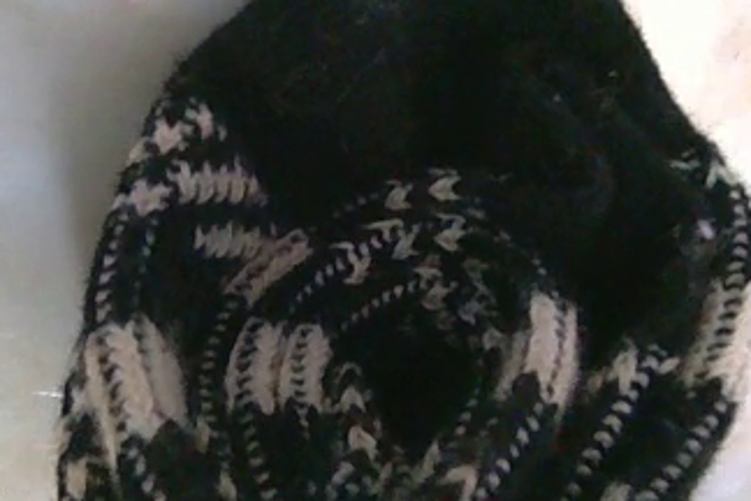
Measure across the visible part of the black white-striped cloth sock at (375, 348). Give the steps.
Real size ~ 4.3 cm
Endpoints: (88, 287), (727, 424)
Apparent size = sqrt((727 - 88)**2 + (424 - 287)**2) = 654 px
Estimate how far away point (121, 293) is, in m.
0.064
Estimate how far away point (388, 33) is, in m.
0.078
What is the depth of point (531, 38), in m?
0.081
